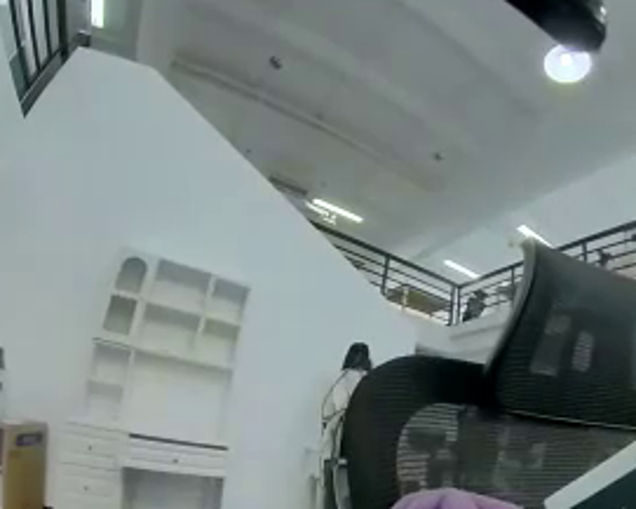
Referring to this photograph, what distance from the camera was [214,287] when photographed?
2.769 metres

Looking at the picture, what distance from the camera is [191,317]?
263.5 centimetres

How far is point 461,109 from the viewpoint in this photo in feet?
18.614

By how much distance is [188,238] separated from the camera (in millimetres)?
2874

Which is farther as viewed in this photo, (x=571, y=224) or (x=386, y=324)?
(x=571, y=224)

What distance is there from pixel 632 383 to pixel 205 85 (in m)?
7.406

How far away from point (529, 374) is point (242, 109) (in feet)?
24.184

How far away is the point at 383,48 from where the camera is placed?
5.340 metres

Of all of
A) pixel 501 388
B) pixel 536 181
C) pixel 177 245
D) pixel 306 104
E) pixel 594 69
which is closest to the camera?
pixel 501 388

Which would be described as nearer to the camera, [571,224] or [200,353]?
[200,353]

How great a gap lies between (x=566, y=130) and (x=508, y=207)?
5.579ft

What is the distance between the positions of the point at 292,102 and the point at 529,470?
7.033 metres

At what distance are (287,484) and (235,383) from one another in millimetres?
902

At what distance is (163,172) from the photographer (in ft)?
9.906

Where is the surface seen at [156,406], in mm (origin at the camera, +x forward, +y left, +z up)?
(2347, 1155, -938)

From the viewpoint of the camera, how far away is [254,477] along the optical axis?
2.430m

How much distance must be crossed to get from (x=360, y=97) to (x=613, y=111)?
3.955 meters

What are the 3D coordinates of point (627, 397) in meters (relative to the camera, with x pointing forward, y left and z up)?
(0.216, -0.274, -0.116)

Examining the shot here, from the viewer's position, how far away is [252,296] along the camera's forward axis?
2.884 meters

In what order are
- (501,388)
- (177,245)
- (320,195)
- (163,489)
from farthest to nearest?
(320,195)
(177,245)
(163,489)
(501,388)

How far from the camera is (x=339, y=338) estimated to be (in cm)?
307.3

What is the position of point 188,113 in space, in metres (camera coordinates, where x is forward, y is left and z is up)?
(3.336, 1.156, 1.240)

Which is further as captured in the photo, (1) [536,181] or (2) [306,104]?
(2) [306,104]
